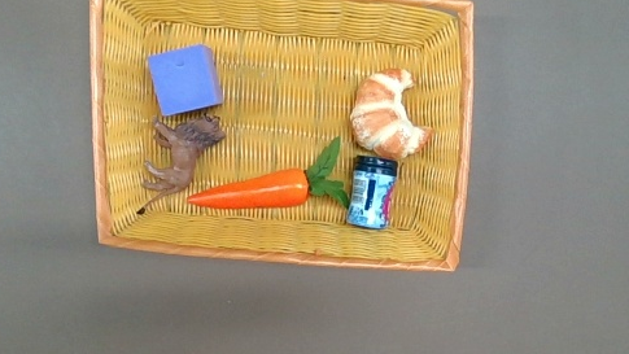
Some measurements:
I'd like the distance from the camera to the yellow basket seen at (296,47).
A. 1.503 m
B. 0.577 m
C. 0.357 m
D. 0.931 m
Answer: B.
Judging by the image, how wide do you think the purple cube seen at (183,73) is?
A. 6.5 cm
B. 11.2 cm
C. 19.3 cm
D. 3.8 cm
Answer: A.
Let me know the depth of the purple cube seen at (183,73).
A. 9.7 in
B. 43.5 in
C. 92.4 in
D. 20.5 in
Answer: D.
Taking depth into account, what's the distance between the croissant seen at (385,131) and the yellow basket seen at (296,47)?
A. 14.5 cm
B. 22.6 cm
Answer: A.
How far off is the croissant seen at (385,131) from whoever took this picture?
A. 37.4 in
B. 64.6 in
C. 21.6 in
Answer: C.
